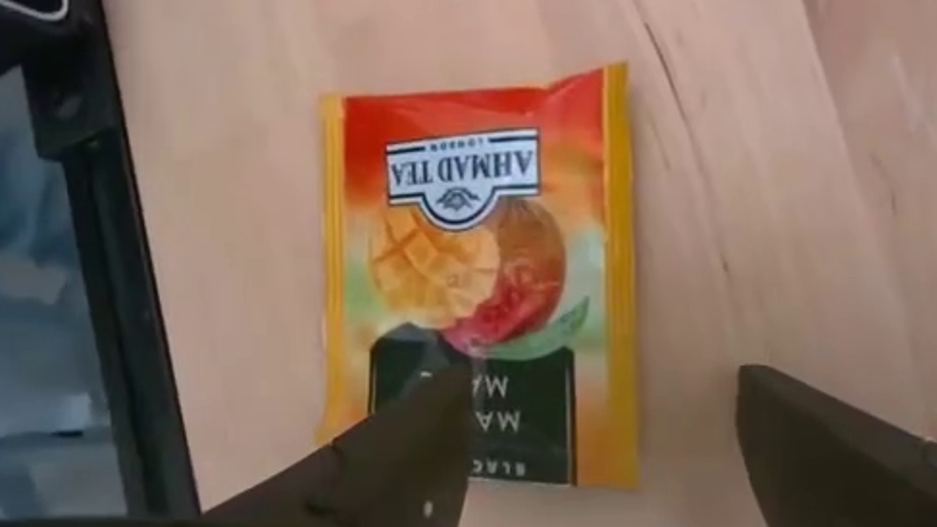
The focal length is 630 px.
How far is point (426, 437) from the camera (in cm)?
7.6
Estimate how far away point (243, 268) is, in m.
0.13
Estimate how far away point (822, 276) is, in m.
0.10
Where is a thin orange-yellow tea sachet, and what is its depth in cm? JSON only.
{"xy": [480, 175], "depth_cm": 11.0}
